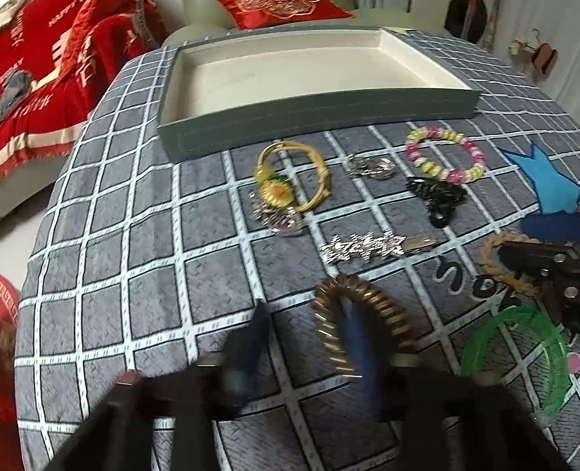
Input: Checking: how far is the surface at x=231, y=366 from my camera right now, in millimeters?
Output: 78
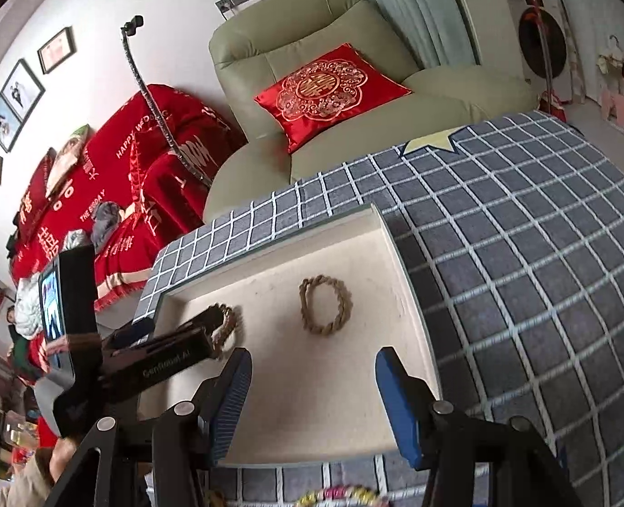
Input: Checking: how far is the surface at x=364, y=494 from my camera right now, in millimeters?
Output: 127
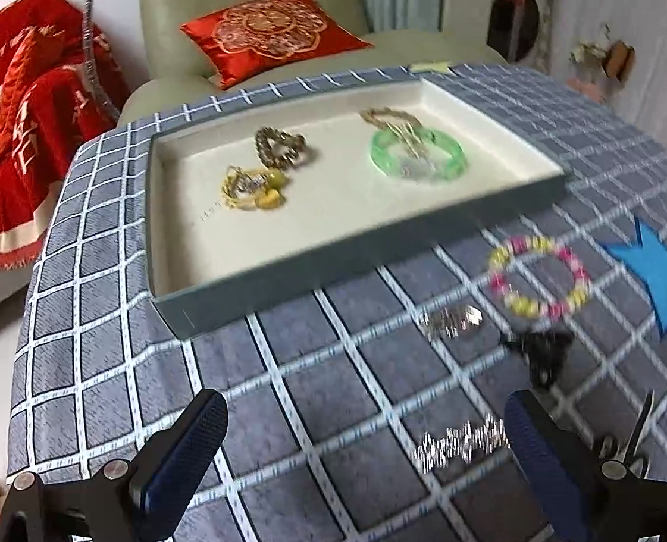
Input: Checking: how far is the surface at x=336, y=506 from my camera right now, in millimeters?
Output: 126
